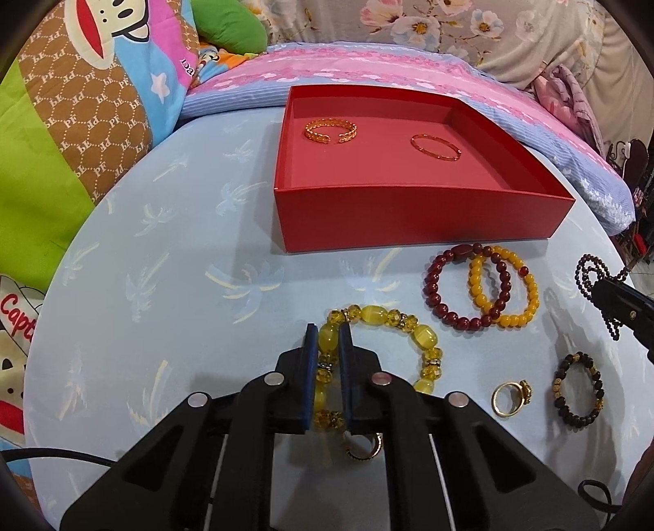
Range to the red tray located at (x=408, y=220)? I need it in cm. roughly 14.1 cm
Range to the gold cuff located at (x=331, y=131)? I need it in cm. roughly 26.4 cm
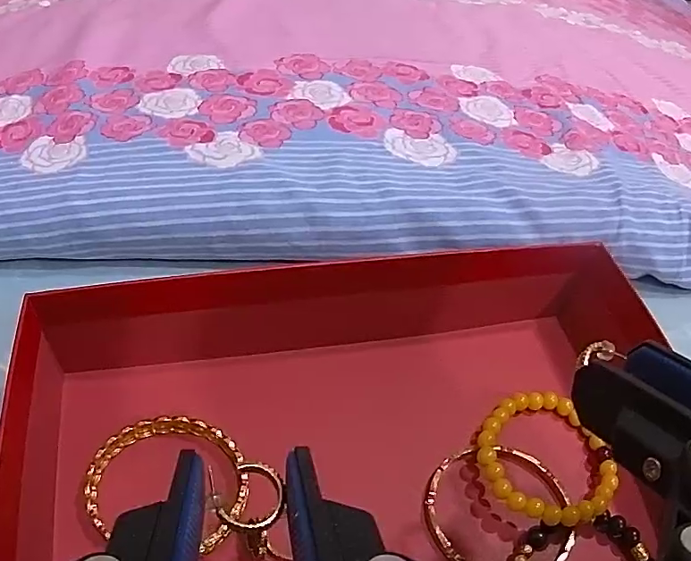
Range to the surface at (x=374, y=428)? I need it in cm. roughly 20.5 cm
Range to the red tray located at (x=171, y=339)? I need it in cm. roughly 20.4 cm
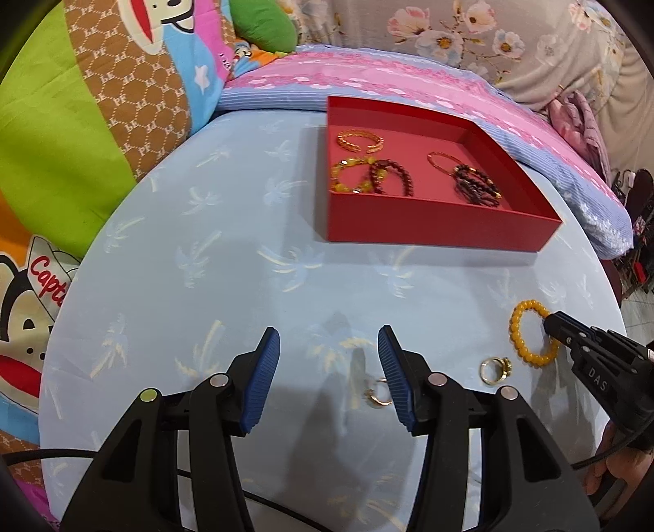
Range to the red tray located at (x=429, y=223)? I need it in cm. roughly 17.8 cm
Range to the surface at (x=524, y=240)? I need it in cm. roughly 19.1 cm
